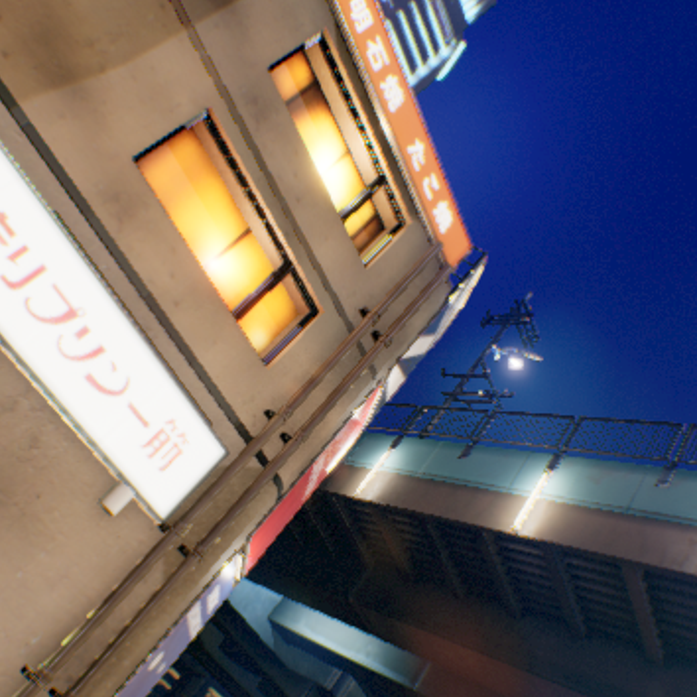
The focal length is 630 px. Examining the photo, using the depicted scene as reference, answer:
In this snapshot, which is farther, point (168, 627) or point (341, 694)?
point (341, 694)

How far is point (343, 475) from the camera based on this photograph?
18.8 meters

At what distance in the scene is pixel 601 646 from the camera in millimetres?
14547

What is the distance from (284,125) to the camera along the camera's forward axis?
10.8 m

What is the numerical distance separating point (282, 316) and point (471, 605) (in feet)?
34.8

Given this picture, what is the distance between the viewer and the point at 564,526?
13.7 meters

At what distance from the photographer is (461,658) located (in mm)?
16785

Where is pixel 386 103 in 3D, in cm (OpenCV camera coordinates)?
(67, -445, 1241)

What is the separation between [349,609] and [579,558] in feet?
28.7

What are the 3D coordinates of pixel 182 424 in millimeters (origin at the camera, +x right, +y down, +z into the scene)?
(-2454, 1148, 9059)

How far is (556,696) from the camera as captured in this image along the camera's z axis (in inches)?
580

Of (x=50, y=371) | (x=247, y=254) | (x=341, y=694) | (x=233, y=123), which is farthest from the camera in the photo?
(x=341, y=694)

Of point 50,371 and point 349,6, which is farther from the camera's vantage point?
point 349,6

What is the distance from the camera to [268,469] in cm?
1003

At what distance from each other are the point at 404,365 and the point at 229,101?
6.92 m

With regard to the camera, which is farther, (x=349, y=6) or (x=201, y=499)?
(x=349, y=6)

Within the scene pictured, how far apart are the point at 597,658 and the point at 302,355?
33.8 feet

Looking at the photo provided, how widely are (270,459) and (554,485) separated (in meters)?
7.60

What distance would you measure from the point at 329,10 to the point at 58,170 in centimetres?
592

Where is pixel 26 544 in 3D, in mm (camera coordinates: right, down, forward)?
(-4163, 2545, 7666)

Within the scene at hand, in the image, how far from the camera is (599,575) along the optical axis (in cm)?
1370

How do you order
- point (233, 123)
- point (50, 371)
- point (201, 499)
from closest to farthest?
point (50, 371)
point (201, 499)
point (233, 123)

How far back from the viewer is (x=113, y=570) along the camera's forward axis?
846cm
